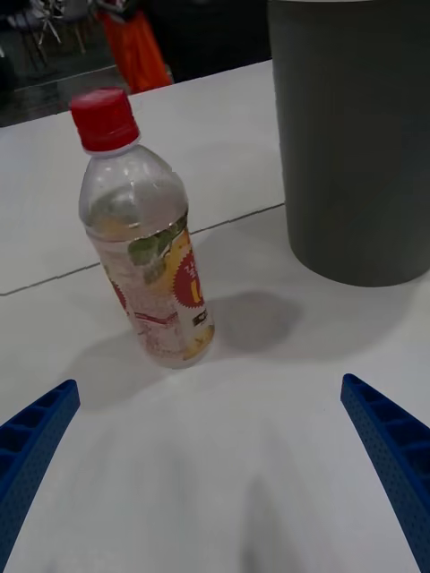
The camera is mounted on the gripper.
Operator: Is the point at (x=174, y=155) or is the bottle at (x=148, y=251) the farther one from the camera?
Robot: the point at (x=174, y=155)
Operator: Let me know the depth of the point at (x=194, y=419). (in centimetres)
Robot: about 27.5 cm
Operator: I need to know which of the point at (x=82, y=30) and the point at (x=164, y=478) is farther from the camera.
Robot: the point at (x=82, y=30)
Operator: Tell me the distance from the viewpoint to the point at (x=400, y=14). (in centimetres)
Robot: about 17.9 cm
Operator: Relative to the camera, is the point at (x=317, y=470) nearer than the point at (x=275, y=353)? (yes/no)
Robot: yes
Operator: Next, the distance between the point at (x=174, y=155) and the bottle at (x=148, y=251). (in centimetres)
Robot: about 43.0 cm
